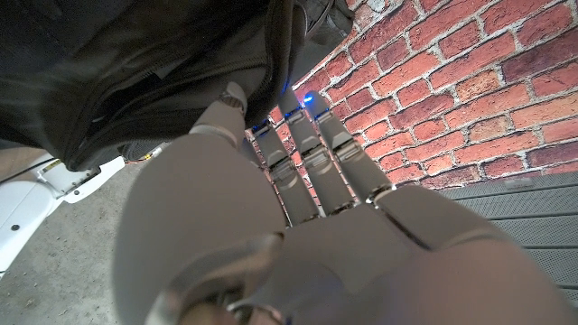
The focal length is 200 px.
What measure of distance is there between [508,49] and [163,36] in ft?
2.568

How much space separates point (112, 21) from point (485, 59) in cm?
79.1

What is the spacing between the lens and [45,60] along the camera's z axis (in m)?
0.115

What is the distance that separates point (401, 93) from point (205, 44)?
70.9 centimetres

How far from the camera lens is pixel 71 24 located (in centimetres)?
10.5

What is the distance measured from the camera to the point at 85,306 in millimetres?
672

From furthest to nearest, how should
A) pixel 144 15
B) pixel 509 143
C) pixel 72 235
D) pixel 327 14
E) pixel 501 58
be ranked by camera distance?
pixel 72 235
pixel 509 143
pixel 501 58
pixel 327 14
pixel 144 15

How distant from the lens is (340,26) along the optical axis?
33.0 cm

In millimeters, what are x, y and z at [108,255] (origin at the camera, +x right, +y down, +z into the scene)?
(-652, 301, 747)

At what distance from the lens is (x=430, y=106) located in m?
0.652

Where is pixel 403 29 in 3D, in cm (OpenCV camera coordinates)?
(33.8, -36.3, 57.4)

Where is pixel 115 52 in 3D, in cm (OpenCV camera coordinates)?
(-10.1, -6.3, 12.0)

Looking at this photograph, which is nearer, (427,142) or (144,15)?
(144,15)

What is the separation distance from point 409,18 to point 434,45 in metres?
0.101

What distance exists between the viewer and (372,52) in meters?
0.633

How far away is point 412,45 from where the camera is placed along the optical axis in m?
0.585

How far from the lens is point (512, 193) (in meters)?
0.686

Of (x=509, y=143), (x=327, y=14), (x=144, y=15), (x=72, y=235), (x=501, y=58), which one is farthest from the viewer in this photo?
(x=72, y=235)

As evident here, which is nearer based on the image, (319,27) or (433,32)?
(319,27)

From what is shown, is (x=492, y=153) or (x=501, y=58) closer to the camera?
(x=501, y=58)

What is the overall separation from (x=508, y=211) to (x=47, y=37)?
116.8 cm

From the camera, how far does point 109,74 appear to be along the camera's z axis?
0.128 m

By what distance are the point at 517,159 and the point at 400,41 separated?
49.5 centimetres
